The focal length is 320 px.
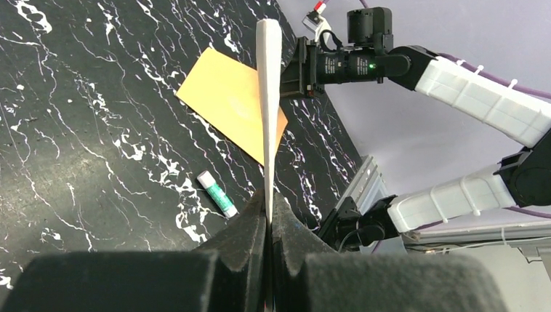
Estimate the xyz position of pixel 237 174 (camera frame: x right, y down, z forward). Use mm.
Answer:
(-65, 33, 541)

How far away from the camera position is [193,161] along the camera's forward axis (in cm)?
48.6

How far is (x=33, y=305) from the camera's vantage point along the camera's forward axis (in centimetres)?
3.0

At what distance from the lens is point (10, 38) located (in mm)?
355

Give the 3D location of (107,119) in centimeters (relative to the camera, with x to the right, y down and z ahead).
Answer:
(-22.0, -4.8, 41.0)

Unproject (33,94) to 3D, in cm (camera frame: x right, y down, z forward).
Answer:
(-27.9, -7.1, 35.6)

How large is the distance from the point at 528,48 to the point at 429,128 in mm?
245

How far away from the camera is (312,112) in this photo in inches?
29.80

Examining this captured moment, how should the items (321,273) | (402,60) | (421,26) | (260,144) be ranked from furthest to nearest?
1. (421,26)
2. (260,144)
3. (402,60)
4. (321,273)

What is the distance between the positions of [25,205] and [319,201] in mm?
510

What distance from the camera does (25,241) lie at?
0.317m

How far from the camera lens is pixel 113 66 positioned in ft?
1.424

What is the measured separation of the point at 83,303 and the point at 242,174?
52.1cm

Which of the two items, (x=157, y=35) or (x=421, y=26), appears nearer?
(x=157, y=35)

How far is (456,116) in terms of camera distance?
0.727m

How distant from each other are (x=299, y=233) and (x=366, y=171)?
2.666 ft

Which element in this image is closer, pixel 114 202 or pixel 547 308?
pixel 114 202

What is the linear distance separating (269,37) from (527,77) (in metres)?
0.729

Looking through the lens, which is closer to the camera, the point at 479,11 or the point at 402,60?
the point at 402,60

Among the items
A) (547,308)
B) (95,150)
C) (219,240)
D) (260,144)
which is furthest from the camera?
(547,308)

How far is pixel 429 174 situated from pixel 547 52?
363 millimetres

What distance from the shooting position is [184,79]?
20.24 inches

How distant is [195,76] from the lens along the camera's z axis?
53.1 cm
